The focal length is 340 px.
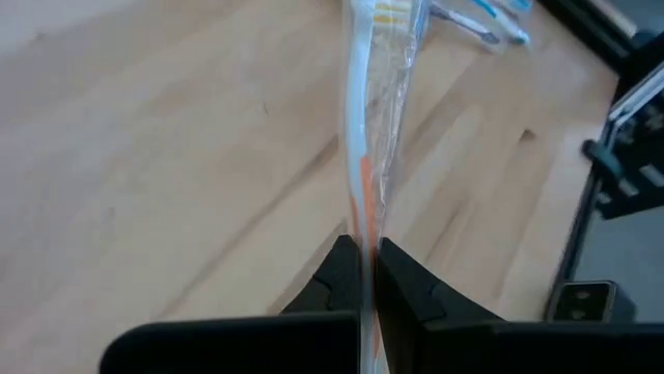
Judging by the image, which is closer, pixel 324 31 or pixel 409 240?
pixel 409 240

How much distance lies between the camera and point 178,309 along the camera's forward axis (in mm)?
194

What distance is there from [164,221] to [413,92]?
0.25 metres

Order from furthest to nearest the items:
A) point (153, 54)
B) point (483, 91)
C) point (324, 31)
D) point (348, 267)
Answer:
point (483, 91) → point (324, 31) → point (153, 54) → point (348, 267)

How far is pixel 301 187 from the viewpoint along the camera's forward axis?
250mm

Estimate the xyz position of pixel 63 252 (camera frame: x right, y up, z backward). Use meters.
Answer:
(-0.151, -0.035, -0.185)

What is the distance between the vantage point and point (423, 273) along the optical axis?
0.08 meters

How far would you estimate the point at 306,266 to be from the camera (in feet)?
0.76

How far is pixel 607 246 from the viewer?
0.35m

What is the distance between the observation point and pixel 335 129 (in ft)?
0.92

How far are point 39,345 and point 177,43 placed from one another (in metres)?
0.21

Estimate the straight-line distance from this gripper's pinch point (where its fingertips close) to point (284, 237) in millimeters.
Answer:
131

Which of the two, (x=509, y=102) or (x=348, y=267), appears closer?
(x=348, y=267)

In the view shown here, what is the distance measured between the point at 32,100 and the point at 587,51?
2.127 feet

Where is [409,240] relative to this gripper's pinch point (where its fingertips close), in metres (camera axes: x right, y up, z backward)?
(0.049, -0.021, -0.157)

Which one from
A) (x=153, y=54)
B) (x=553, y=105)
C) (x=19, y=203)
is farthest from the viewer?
(x=553, y=105)

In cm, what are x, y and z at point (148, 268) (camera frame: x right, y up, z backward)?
(-10.9, -4.6, -19.7)

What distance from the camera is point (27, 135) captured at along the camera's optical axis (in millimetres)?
199

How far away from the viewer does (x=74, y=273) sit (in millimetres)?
183

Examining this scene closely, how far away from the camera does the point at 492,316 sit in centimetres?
6.0

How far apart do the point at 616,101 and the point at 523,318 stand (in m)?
0.38

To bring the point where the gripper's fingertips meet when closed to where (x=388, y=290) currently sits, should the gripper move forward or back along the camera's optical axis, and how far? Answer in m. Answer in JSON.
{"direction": "back", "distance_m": 0.030}

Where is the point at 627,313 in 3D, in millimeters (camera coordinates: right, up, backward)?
(219, -92, -249)

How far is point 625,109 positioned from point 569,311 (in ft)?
1.07

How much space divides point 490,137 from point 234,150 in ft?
0.84

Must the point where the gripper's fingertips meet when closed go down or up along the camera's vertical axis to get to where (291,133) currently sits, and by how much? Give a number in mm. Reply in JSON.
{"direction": "up", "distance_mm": 64}

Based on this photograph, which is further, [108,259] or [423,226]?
[423,226]
